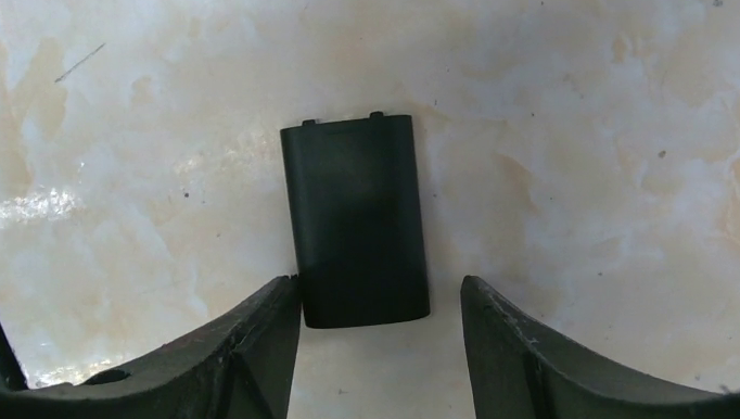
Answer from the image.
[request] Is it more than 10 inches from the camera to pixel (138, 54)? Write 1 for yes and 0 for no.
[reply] 0
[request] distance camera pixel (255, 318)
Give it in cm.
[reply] 10.6
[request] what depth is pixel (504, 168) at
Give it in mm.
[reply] 142
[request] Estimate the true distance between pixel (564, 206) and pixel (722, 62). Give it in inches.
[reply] 2.4
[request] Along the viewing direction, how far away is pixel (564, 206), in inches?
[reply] 5.6
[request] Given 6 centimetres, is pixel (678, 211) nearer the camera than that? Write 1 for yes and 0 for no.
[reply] 0
